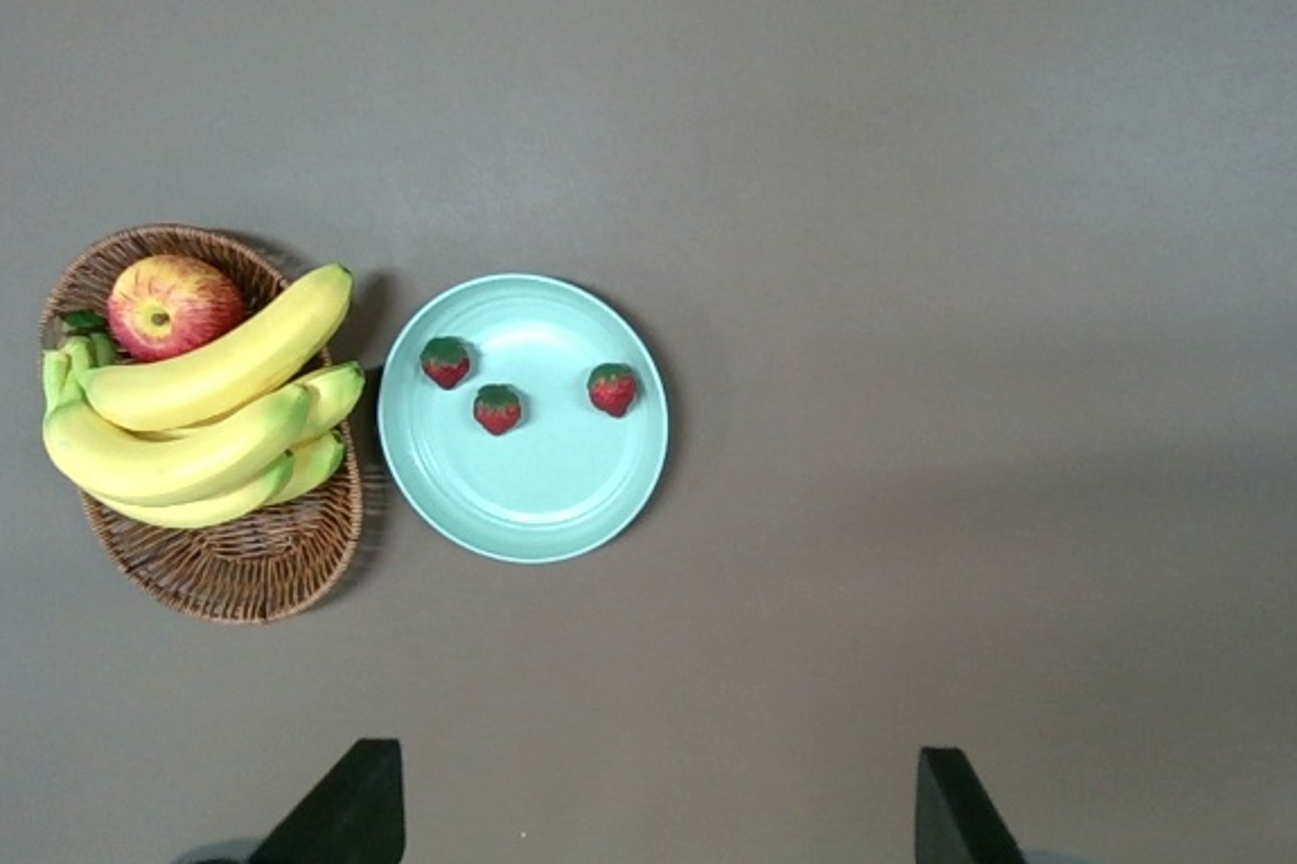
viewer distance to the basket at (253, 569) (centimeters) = 63.7
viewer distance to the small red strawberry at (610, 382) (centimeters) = 56.9
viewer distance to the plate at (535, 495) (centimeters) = 62.2
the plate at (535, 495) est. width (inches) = 7.8
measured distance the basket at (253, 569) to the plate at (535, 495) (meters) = 0.218
